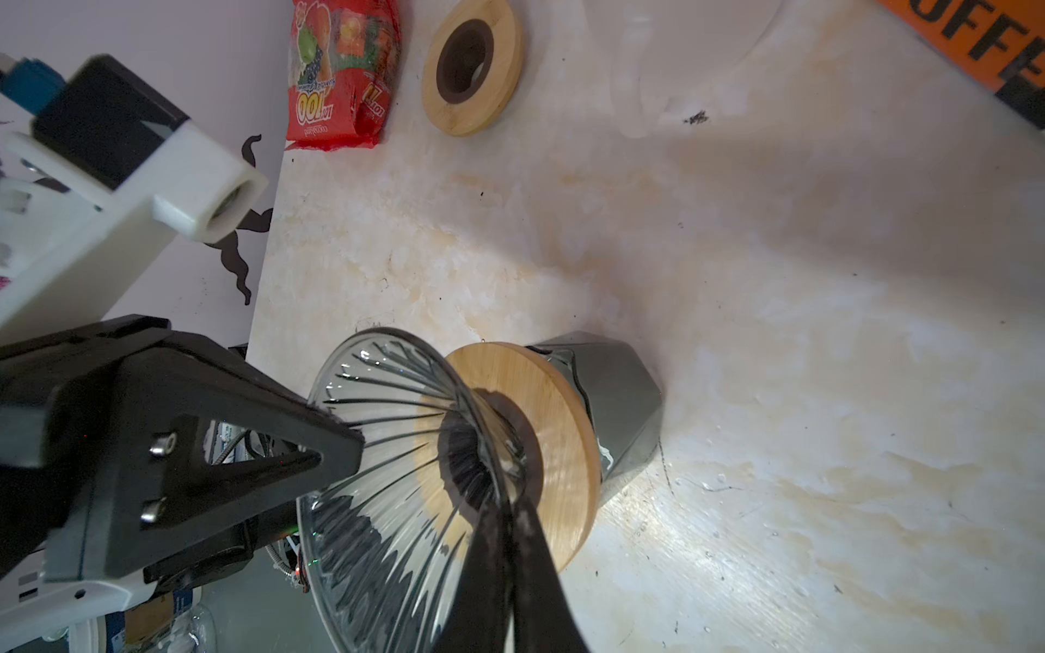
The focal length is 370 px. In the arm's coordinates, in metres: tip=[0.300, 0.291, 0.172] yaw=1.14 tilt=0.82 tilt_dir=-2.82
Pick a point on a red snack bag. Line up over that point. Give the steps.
Red snack bag: at (343, 32)
Spot straight below the gripper: (579, 470)
Error right in the image ≈ -0.260 m
Error up in the image ≈ 0.327 m
Image right, in the arm's axes = (cos(yaw), sin(yaw)) = (cos(1.14), sin(1.14)) = (0.418, 0.909)
Image up, in the arm's axes = (-sin(yaw), cos(yaw)) = (-0.909, 0.418)
Move = error right · image right + error up · image up = -0.260 · (0.418, 0.909) + 0.327 · (-0.909, 0.418) = (-0.406, -0.100) m
Target = tip + move = (0.300, 0.291) + (-0.406, -0.100) = (-0.106, 0.191) m
Length of the move = √((-0.406)² + (-0.100)²) = 0.418 m
Lined up before the move (within 0.02 m)? 0.418 ≥ 0.02, so no
